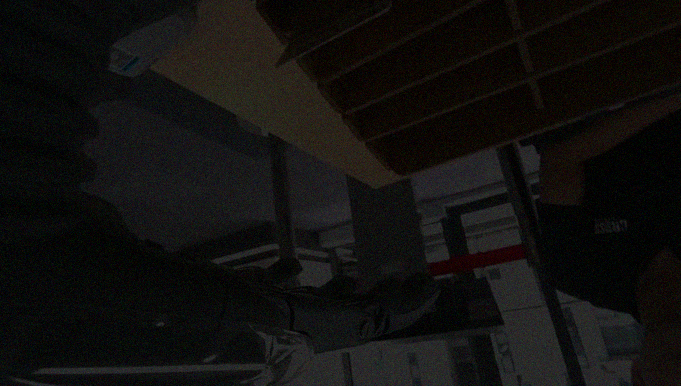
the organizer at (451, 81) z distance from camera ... 21.5 cm
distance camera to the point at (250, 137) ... 195.0 cm
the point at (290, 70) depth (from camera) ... 34.9 cm
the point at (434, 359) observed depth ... 365.0 cm
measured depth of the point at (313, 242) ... 387.8 cm
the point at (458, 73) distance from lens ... 21.4 cm
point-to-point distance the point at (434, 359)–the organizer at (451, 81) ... 395.9 cm
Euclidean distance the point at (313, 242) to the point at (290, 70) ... 359.6 cm
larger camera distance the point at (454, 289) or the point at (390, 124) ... the point at (454, 289)
